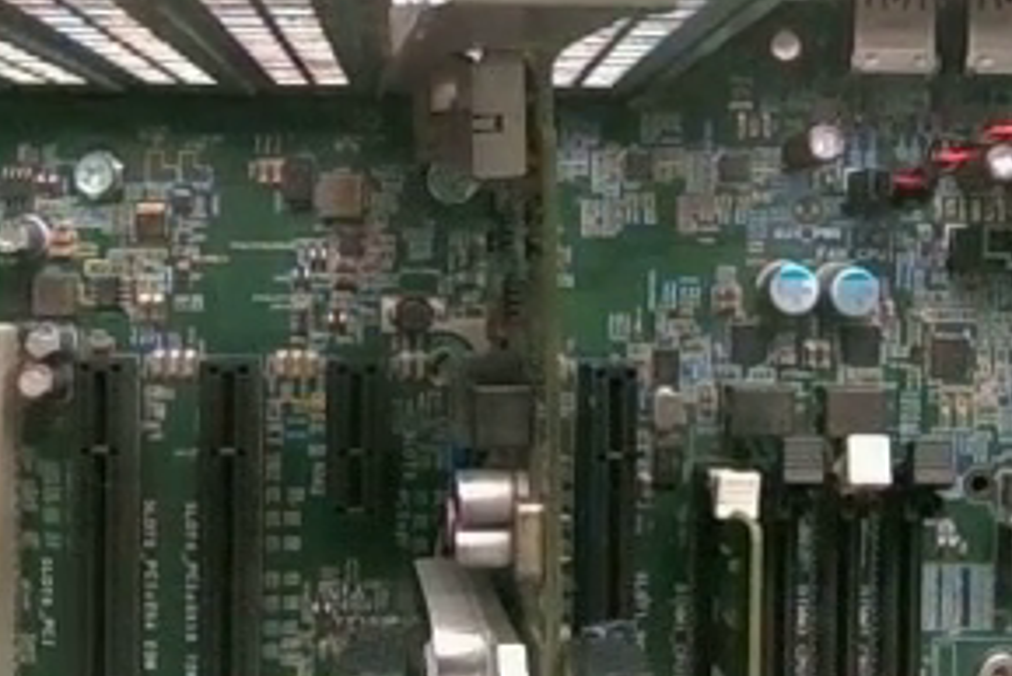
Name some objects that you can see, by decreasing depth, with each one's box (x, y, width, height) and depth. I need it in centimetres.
- black expansion slot: [322, 357, 74, 158], 22.7 cm
- blue silver capacitor: [816, 263, 66, 59], 22.6 cm
- black expansion slot: [571, 361, 70, 266], 22.5 cm

